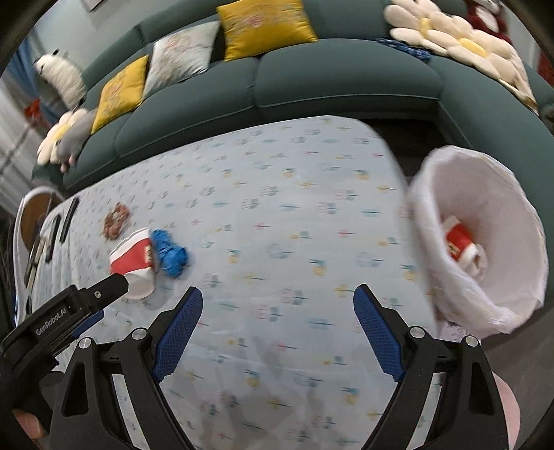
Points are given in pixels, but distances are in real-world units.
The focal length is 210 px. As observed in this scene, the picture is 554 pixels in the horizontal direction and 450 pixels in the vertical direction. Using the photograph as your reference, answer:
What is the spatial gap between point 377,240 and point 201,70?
0.971m

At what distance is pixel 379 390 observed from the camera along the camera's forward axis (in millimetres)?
138

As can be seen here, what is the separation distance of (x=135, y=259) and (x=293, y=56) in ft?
2.706

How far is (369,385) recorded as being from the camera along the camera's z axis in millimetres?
143

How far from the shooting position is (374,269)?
19.8 centimetres

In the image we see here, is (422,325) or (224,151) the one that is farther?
(224,151)

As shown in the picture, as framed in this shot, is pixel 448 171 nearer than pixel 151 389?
No

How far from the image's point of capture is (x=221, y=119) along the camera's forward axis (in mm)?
678

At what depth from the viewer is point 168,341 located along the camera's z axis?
0.225 ft

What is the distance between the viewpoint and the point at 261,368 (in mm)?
175

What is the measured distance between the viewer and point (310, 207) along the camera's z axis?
24.9cm

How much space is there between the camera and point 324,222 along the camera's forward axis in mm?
236

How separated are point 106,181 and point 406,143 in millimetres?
1151

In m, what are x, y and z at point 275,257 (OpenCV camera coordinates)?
(-0.001, 0.035, 0.229)

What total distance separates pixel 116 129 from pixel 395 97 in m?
1.218

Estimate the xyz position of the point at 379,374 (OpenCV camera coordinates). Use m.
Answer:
(0.095, 0.137, 0.147)

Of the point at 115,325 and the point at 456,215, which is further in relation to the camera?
the point at 456,215

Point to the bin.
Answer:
[485,242]
